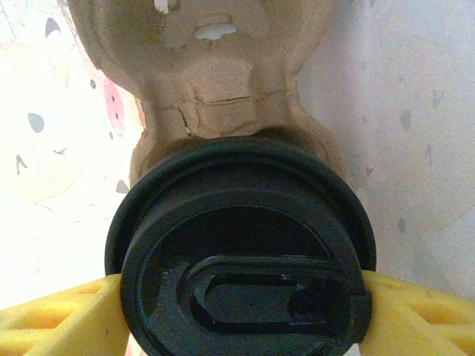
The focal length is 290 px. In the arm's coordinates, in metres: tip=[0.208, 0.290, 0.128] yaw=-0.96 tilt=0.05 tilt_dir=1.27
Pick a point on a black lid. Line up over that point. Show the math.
Black lid: pixel (241, 252)
Spot straight below the gripper: (241, 288)
Error right in the image ≈ 0.000 m
Error up in the image ≈ 0.021 m
Image right, in the arm's axes = (cos(yaw), sin(yaw)) = (cos(-0.96), sin(-0.96)) = (0.574, -0.819)
Image up, in the arm's axes = (-sin(yaw), cos(yaw)) = (0.819, 0.574)
Move = error right × image right + error up × image up = 0.000 × (0.574, -0.819) + 0.021 × (0.819, 0.574) = (0.017, 0.012) m
Goal = tip + move = (0.208, 0.290) + (0.017, 0.012) = (0.225, 0.302) m
Length of the move = √(0.017² + 0.012²) = 0.021 m
Lined up before moving (within 0.02 m)? 0.021 ≥ 0.02, so no
